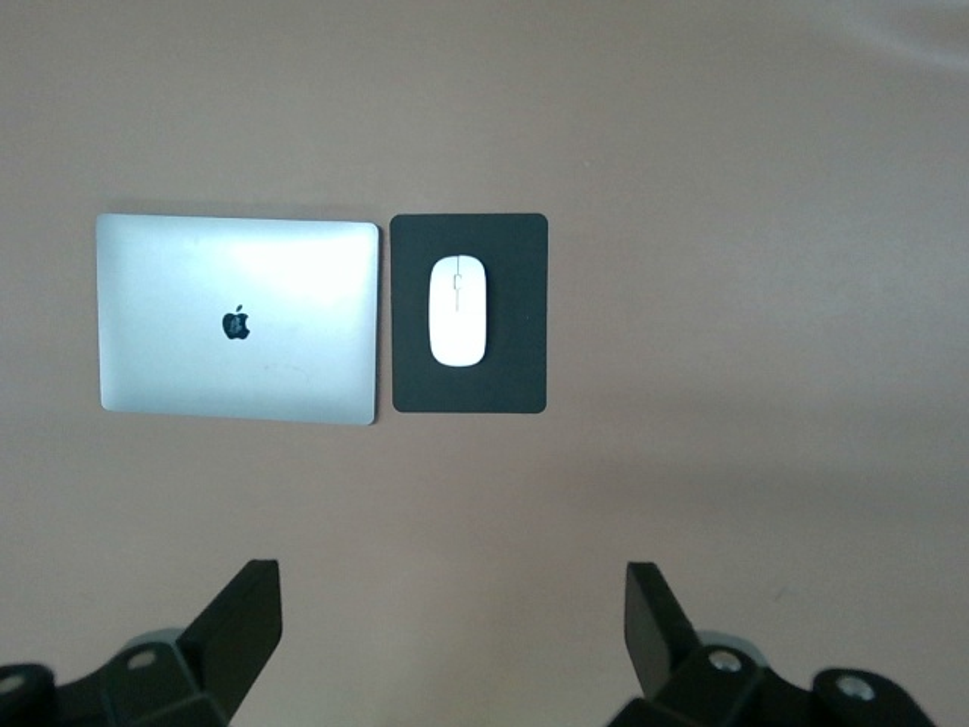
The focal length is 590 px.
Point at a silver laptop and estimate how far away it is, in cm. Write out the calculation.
Location: (230, 317)
Edges: (98, 314), (375, 323)
Size in the image = sqrt((375 - 98)**2 + (323 - 314)**2) = 277 px
True size ~ 30.4 cm
Depth = focal length * true size / size in the image = 590 * 30.4 / 277 = 64.8 cm
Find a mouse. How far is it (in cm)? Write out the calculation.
Location: (459, 283)
Edges: (458, 255), (458, 365)
Size in the image = 365 - 255 = 110 px
True size ~ 11.4 cm
Depth = focal length * true size / size in the image = 590 * 11.4 / 110 = 61.1 cm
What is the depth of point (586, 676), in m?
0.655
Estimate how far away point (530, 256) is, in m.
0.608
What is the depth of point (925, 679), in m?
0.640
